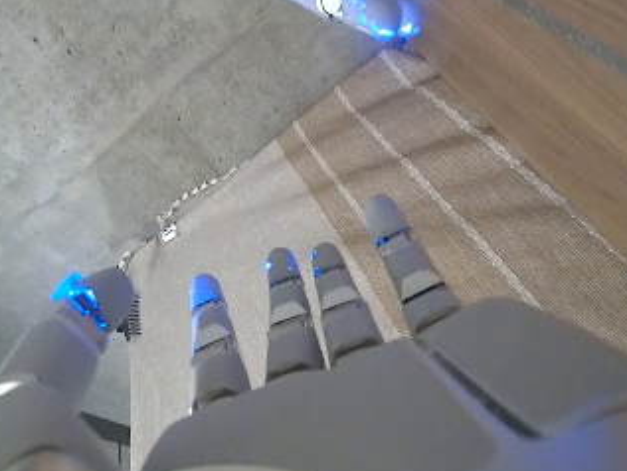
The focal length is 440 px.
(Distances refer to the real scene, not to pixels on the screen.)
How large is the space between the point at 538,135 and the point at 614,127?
6.77 inches

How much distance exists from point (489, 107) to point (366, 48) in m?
0.39

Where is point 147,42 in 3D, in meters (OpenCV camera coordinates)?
(-0.329, -0.344, 0.854)

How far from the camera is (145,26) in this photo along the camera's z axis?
2.738 feet

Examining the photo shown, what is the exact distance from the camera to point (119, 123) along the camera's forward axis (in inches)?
36.73

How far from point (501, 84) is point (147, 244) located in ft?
2.88

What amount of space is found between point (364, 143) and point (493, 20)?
374mm

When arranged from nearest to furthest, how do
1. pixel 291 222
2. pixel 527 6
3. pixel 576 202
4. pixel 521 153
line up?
pixel 527 6 < pixel 576 202 < pixel 521 153 < pixel 291 222

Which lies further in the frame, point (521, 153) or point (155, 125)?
point (155, 125)

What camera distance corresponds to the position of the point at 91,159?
3.165ft

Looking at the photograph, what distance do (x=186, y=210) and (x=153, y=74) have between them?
0.33 metres

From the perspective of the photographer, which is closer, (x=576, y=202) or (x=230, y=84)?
(x=576, y=202)

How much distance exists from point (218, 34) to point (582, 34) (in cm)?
67.2

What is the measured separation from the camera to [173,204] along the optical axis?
112.0cm

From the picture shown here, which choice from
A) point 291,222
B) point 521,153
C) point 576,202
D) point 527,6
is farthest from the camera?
point 291,222

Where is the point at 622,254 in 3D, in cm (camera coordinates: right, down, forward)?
(35.7, 2.3, 56.9)

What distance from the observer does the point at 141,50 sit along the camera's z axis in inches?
33.83

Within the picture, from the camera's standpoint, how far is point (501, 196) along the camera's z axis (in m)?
0.70

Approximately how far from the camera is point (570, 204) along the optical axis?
0.64 m

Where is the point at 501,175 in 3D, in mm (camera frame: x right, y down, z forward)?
(280, -82, 723)

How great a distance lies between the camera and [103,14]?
2.610ft

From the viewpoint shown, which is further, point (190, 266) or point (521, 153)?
point (190, 266)

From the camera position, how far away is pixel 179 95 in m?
0.94
